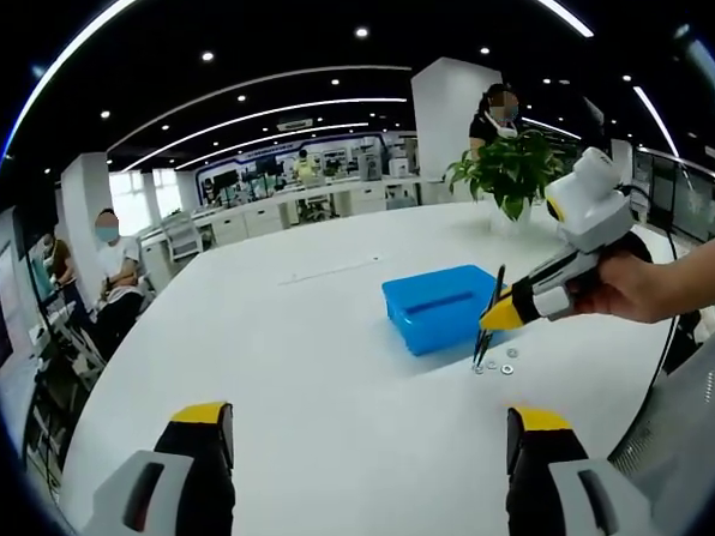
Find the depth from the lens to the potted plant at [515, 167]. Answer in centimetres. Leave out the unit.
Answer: 53.9
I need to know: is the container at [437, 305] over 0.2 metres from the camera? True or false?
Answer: True.
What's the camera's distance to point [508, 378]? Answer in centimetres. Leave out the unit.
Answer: 23.2
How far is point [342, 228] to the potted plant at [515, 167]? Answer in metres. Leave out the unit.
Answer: 0.633
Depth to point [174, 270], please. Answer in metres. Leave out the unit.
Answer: 2.306
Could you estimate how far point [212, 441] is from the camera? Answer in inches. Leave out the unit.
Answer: 2.4
